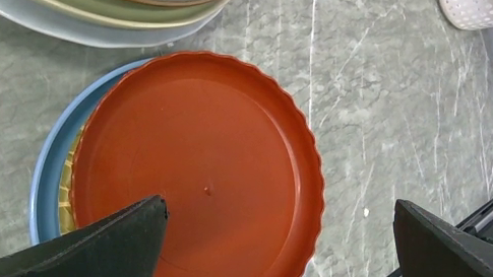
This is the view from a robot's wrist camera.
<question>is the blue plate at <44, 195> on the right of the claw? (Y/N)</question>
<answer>N</answer>
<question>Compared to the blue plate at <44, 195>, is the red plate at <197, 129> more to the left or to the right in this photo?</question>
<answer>right</answer>
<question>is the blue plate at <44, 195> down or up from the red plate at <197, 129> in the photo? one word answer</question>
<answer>down</answer>
